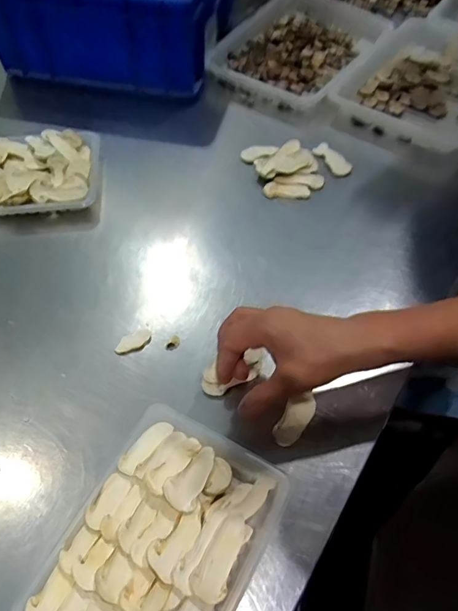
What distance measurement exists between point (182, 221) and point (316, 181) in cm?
18.3

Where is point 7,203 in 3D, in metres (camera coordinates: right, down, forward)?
(-0.278, -0.119, 0.516)

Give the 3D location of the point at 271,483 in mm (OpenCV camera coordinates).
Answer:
(36, 155, 329)

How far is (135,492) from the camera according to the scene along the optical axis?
0.317m

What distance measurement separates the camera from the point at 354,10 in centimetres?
86.0

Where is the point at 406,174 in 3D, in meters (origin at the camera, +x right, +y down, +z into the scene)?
(0.250, -0.173, 0.659)

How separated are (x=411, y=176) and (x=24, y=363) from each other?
604mm

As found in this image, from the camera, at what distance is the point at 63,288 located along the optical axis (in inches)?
21.40

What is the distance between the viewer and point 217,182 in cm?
59.3

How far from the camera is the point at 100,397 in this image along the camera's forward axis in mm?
543

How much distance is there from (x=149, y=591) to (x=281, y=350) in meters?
0.207

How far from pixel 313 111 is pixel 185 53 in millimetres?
209

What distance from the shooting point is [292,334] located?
0.314 metres

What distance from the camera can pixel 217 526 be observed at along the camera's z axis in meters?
0.304

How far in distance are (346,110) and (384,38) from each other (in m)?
0.218

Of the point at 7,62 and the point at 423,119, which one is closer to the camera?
the point at 423,119

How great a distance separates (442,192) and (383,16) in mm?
400

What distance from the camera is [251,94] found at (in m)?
0.704

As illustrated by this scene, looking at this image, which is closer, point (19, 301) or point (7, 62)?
point (19, 301)

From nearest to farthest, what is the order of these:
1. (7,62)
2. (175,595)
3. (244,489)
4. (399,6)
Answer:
(175,595), (244,489), (7,62), (399,6)

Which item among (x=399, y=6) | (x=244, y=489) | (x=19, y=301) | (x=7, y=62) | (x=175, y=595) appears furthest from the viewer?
(x=399, y=6)

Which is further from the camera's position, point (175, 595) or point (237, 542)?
point (237, 542)

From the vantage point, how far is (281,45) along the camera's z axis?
76.9 cm
